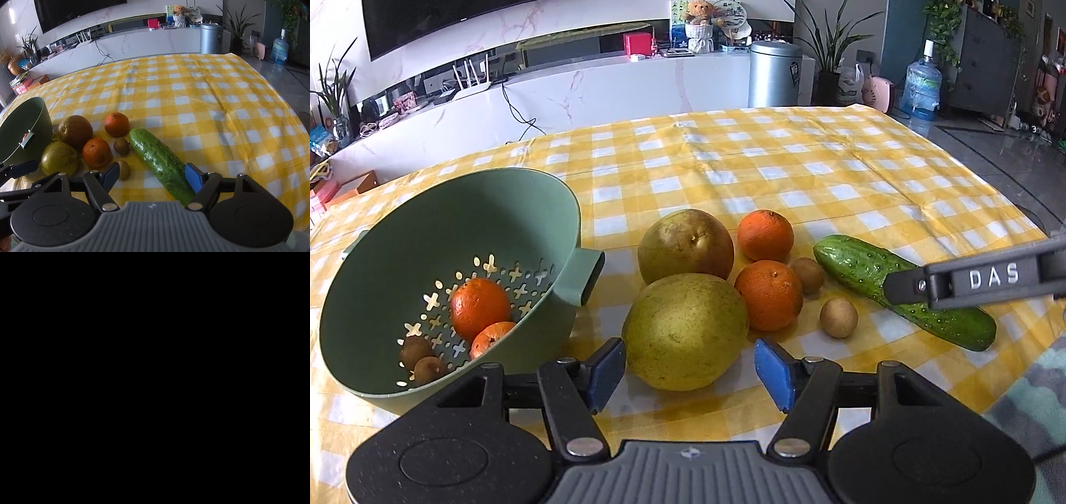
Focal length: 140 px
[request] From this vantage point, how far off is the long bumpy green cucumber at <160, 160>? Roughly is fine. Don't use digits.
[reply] One hundred eighty millimetres.
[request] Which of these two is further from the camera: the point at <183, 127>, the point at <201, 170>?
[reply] The point at <183, 127>.
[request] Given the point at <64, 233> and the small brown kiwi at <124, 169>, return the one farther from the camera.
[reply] The small brown kiwi at <124, 169>.
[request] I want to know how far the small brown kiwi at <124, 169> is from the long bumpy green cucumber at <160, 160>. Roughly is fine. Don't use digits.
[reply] Fifty-four millimetres.
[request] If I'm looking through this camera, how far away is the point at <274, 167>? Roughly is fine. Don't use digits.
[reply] One hundred seventy-one millimetres.
